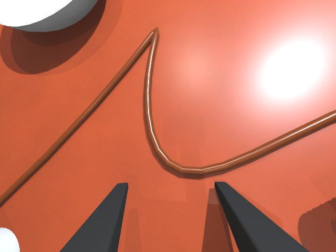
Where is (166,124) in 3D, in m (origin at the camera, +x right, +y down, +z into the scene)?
(-0.002, -0.001, 0.162)

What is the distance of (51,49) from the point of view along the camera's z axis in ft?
0.716

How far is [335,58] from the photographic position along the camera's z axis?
15.0 centimetres

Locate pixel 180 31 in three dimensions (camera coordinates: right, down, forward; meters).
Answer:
(0.012, -0.093, 0.185)

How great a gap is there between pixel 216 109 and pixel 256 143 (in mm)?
39

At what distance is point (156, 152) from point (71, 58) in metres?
0.153

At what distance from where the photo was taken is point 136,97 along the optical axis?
17.5cm

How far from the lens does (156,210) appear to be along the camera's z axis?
0.472ft

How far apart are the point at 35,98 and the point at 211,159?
0.657 ft

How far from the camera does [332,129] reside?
13.7 centimetres

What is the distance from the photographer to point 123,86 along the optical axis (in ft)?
0.596

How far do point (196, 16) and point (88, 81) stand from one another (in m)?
0.128

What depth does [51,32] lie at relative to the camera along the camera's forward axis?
226mm

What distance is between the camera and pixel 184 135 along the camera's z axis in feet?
0.511

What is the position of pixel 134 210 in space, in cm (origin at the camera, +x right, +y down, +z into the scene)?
(-2.7, 6.7, 14.7)

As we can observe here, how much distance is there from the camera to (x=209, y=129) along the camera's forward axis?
0.153 m
